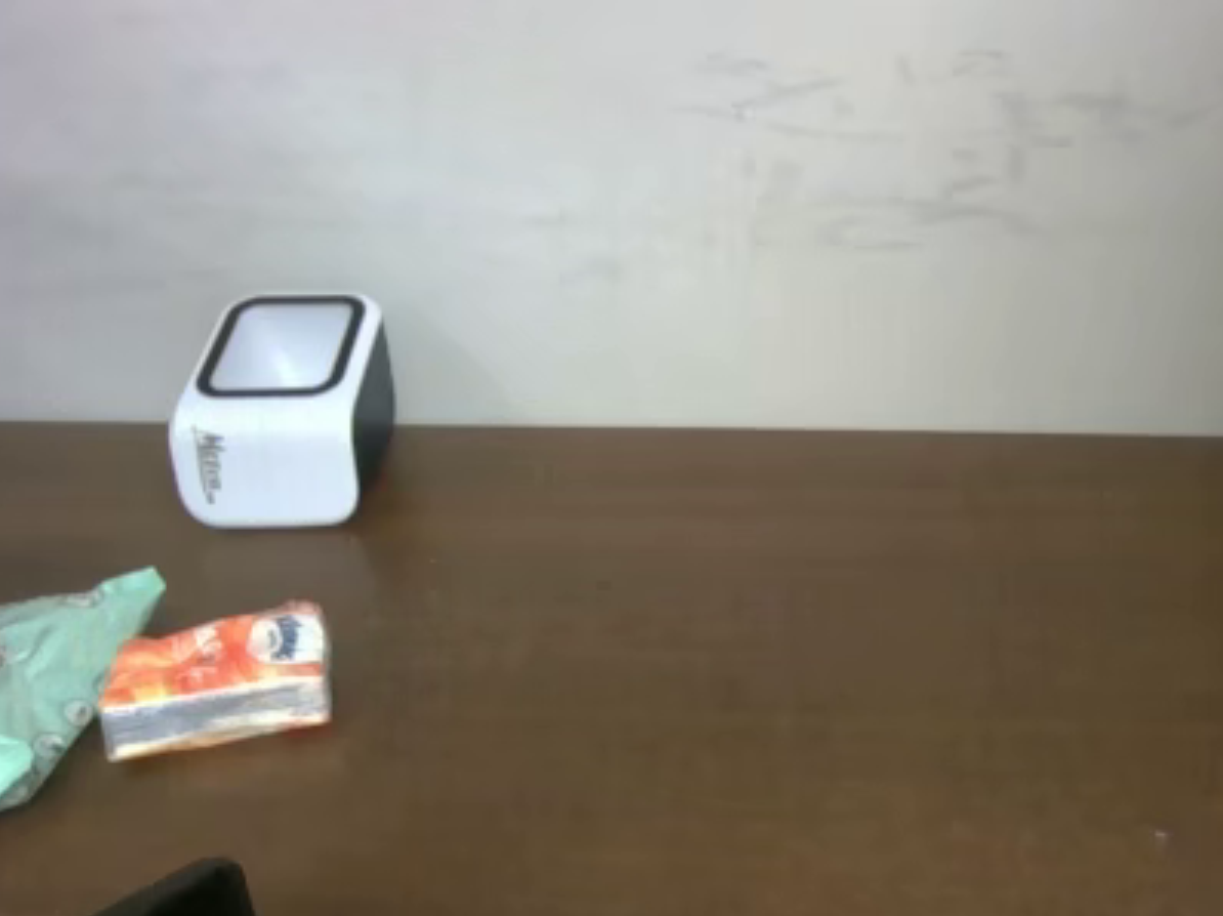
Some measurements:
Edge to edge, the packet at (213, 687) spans 1.8 inches.
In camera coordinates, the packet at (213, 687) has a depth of 14.0 inches.
